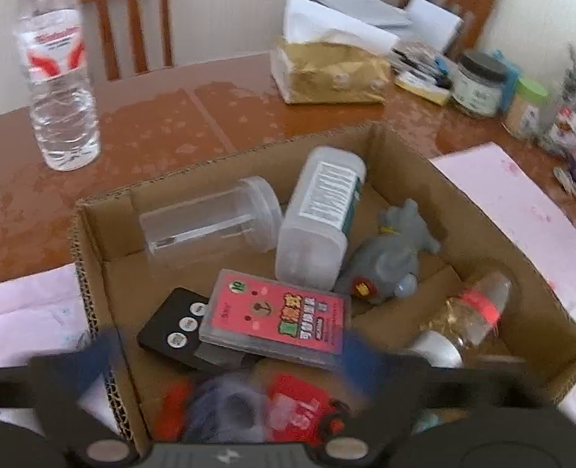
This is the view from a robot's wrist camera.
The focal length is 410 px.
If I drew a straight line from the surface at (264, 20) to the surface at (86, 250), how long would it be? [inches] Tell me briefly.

My estimate is 47.3 inches.

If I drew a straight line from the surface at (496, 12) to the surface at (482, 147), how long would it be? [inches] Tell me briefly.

My estimate is 36.6 inches.

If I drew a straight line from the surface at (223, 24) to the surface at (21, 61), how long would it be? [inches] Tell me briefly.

My estimate is 39.5 inches.

